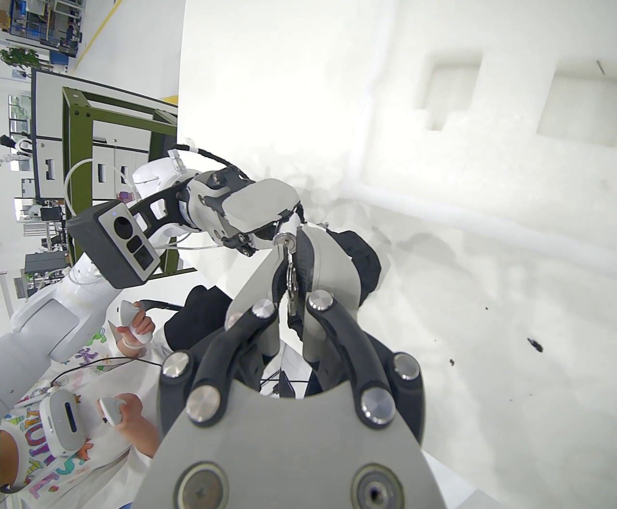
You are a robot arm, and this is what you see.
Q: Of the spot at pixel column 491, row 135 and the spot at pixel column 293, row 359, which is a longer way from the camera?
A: the spot at pixel column 293, row 359
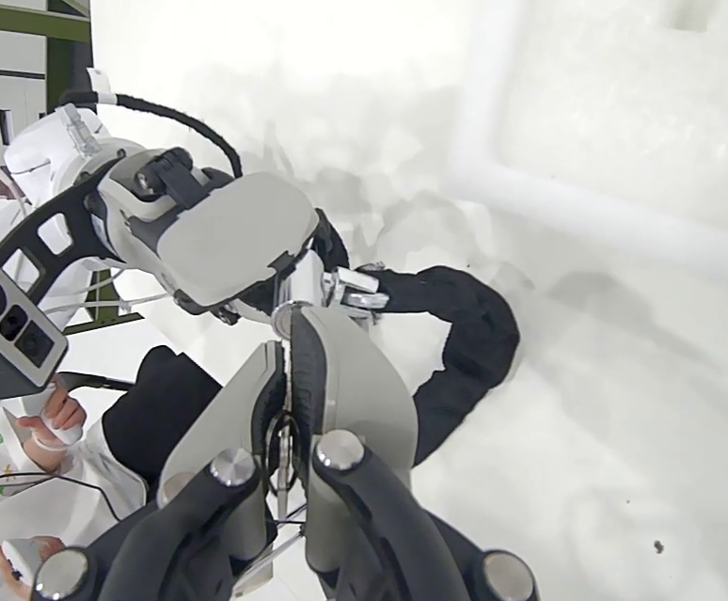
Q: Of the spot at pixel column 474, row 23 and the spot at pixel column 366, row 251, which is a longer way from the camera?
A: the spot at pixel column 366, row 251
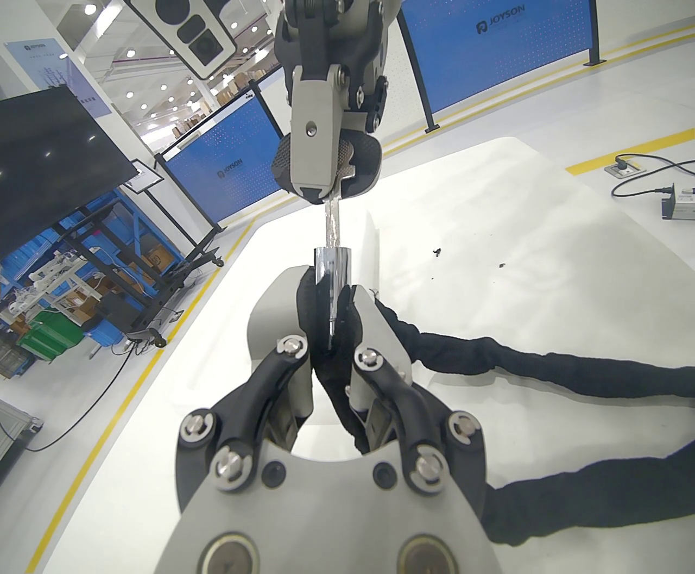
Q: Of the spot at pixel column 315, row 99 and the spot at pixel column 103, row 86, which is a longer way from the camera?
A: the spot at pixel column 103, row 86
